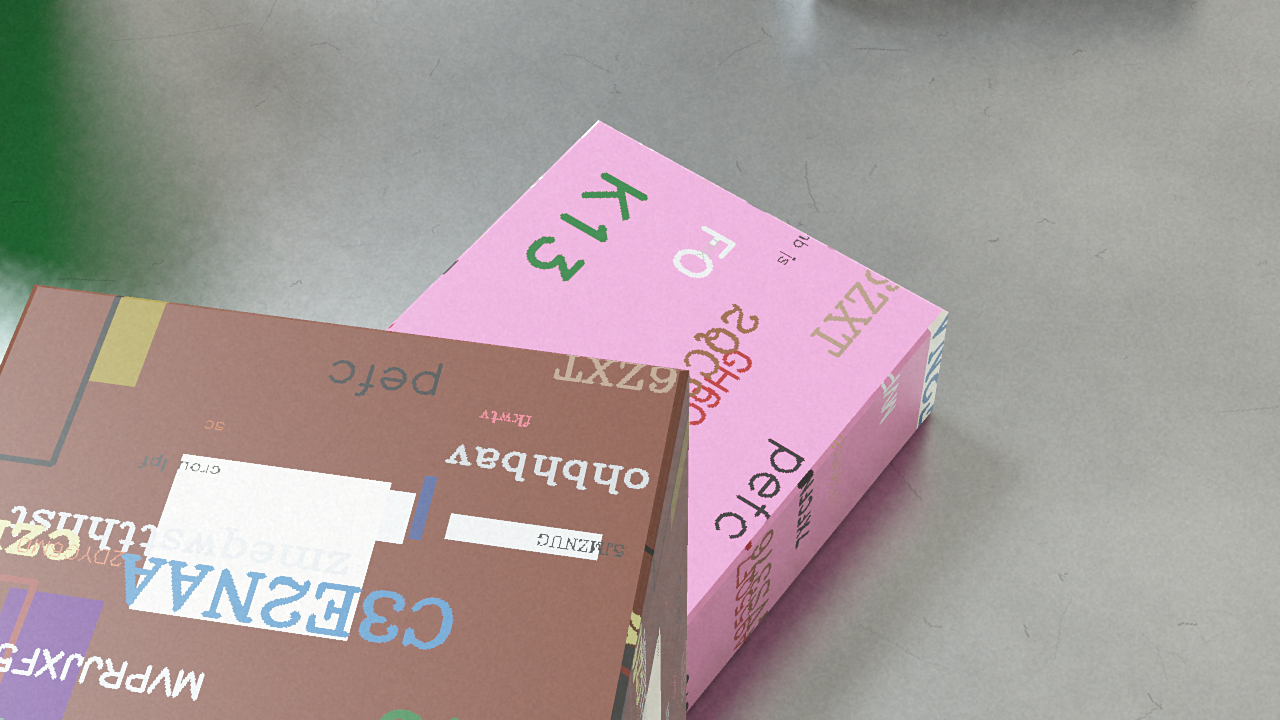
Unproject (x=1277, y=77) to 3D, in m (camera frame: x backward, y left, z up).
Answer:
(-0.451, -0.129, 0.057)

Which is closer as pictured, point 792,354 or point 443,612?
point 443,612

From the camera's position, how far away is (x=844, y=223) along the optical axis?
1.409 feet

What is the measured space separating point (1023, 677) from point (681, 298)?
3.37 inches

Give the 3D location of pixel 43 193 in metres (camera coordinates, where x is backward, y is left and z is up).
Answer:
(-0.436, 0.117, 0.033)

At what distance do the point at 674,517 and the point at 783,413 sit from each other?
15.4 centimetres

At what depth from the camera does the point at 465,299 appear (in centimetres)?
38.1

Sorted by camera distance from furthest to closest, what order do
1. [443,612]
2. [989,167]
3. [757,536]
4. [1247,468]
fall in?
[989,167] → [1247,468] → [757,536] → [443,612]

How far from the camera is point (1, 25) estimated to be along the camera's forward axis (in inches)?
18.27

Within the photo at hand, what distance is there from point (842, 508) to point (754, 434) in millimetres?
30

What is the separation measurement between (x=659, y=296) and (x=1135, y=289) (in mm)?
98

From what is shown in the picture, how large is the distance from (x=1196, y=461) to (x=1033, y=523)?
0.033m

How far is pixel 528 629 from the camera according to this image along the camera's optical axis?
0.192 meters

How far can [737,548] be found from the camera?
0.351 m

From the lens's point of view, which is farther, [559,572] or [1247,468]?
[1247,468]

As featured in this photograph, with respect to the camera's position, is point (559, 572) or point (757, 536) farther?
point (757, 536)

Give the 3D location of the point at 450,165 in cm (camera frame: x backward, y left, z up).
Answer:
(-44.0, 3.7, 3.8)

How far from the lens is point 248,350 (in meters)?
0.210

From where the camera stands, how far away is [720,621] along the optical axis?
1.172 feet

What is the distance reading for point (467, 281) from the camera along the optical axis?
38.3 cm

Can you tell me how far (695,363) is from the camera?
372 mm

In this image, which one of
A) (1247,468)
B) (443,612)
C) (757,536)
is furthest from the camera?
(1247,468)

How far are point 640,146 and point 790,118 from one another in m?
0.055
